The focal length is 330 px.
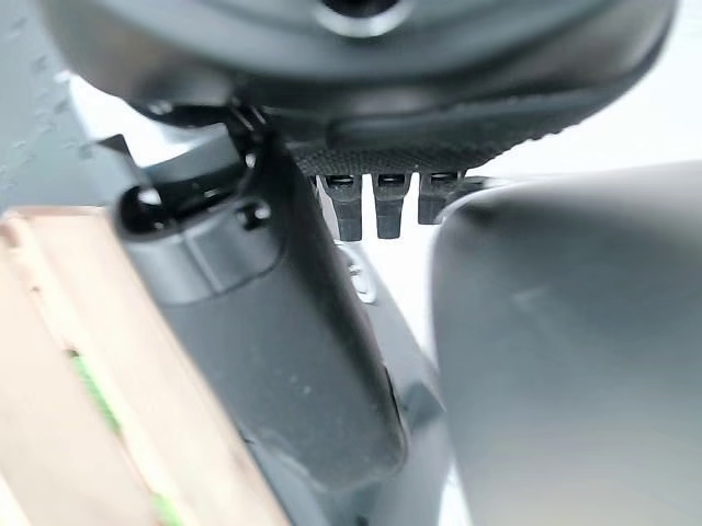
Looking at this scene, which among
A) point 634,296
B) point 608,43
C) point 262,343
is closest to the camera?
point 608,43

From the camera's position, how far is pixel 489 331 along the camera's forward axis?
11.7 cm

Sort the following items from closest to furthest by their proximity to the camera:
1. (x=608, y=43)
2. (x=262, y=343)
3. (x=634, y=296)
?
(x=608, y=43) → (x=262, y=343) → (x=634, y=296)

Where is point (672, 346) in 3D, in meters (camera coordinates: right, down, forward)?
(0.075, 0.017, 0.077)

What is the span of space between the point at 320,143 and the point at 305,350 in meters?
0.043

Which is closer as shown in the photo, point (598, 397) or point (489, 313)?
point (598, 397)

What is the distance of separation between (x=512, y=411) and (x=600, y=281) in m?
0.048

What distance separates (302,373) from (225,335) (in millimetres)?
20

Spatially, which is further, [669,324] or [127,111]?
[669,324]

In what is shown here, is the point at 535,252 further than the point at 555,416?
Yes

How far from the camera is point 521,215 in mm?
135

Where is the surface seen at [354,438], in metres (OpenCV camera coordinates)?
(0.001, 0.046, 0.091)

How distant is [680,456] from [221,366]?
0.296ft

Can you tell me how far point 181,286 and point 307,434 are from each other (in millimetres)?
51

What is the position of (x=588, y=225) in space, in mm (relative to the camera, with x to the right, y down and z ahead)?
(83, -17, 116)

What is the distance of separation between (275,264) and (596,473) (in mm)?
85

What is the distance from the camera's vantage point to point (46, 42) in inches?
12.56

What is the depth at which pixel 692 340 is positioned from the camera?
0.247ft

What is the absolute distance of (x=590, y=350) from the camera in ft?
0.289

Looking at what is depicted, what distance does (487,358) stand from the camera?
113 millimetres

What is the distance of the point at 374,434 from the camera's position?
0.310ft

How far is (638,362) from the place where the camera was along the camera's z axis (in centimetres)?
7.8

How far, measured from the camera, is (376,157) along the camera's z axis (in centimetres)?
7.4
